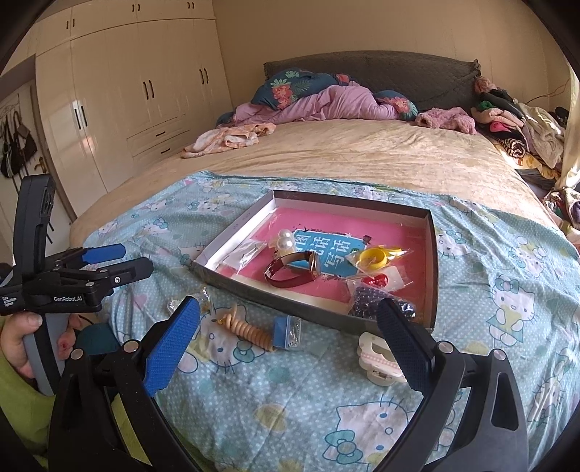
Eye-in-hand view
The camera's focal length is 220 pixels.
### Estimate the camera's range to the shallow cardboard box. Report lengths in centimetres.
Roughly 30.4 cm from the viewpoint.

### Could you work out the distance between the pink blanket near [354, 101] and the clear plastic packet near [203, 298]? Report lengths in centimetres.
Estimated: 146.8 cm.

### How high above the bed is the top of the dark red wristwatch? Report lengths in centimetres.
Its top is 3.9 cm up.

